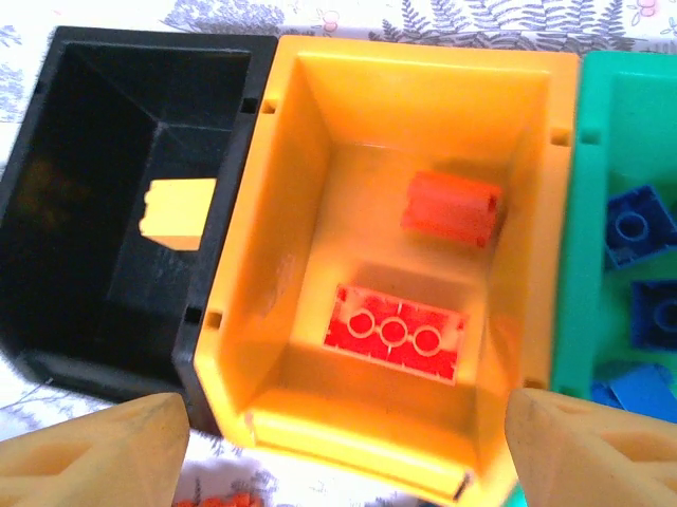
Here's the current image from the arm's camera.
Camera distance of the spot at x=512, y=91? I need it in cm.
16.3
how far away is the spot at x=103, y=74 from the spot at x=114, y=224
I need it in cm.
8.5
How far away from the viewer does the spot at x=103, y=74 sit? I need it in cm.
21.9
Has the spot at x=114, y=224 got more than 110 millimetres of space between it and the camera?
Yes.
